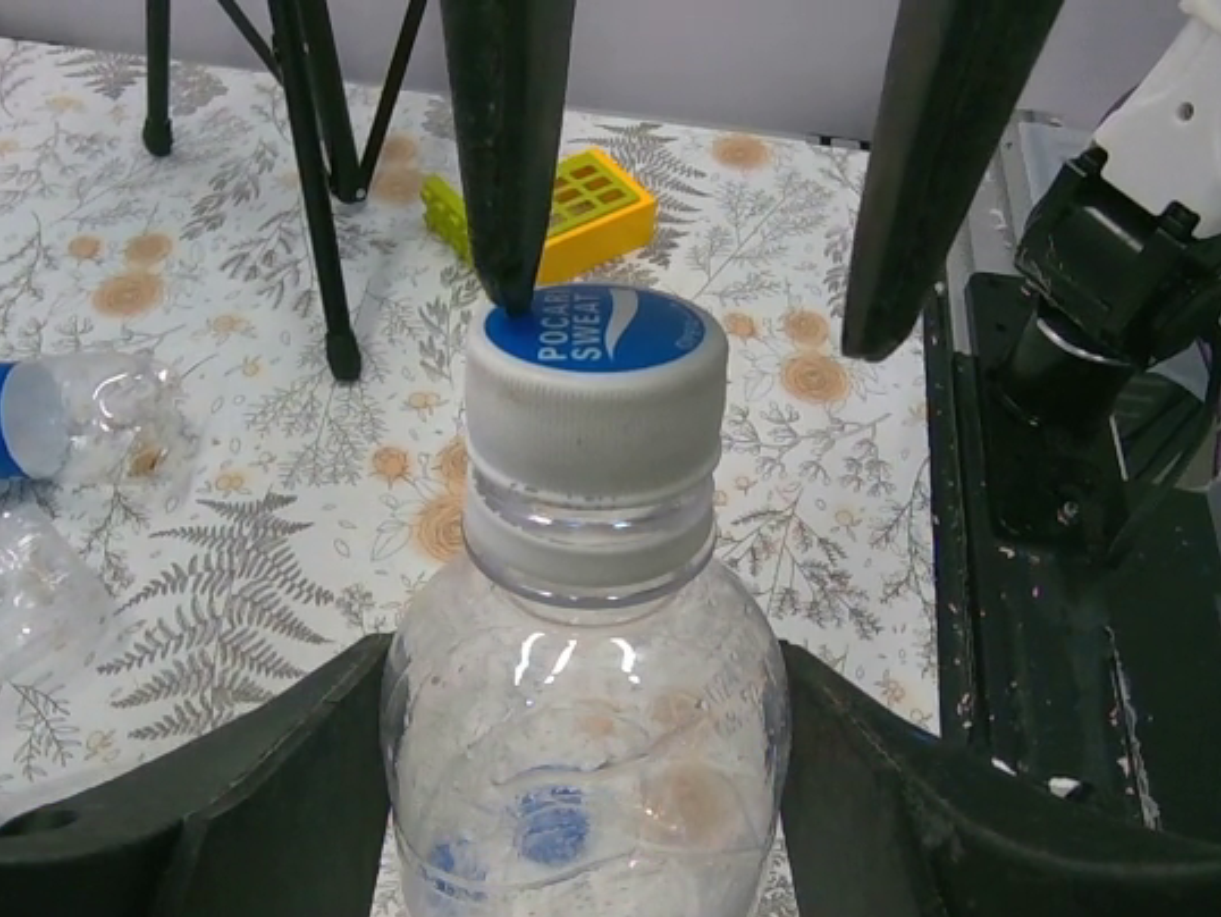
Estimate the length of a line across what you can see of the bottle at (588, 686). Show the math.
Actual size ≈ 5.7 cm
Edge pixels: (384, 686), (786, 686)
Size in the image = 786 − 384 = 402 px
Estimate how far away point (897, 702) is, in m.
0.401
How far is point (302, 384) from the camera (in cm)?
48.8
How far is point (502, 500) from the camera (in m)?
0.101
